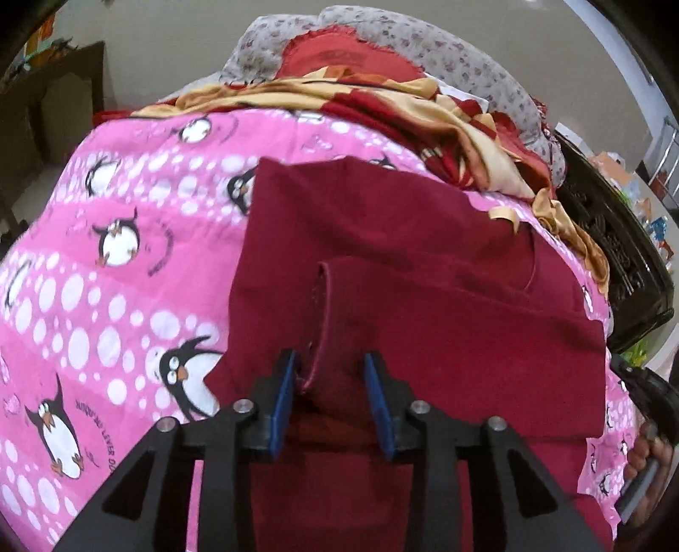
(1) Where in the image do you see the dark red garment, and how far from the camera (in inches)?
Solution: x=425, y=297, 5.4 inches
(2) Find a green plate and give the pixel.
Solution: I can't find the green plate in this picture.
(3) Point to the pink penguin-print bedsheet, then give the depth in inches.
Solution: x=106, y=297, 4.7 inches
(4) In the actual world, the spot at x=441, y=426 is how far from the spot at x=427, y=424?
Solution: About 0.2 inches, straight-line.
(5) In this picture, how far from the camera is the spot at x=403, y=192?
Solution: The camera is 7.3 inches from the spot at x=403, y=192.
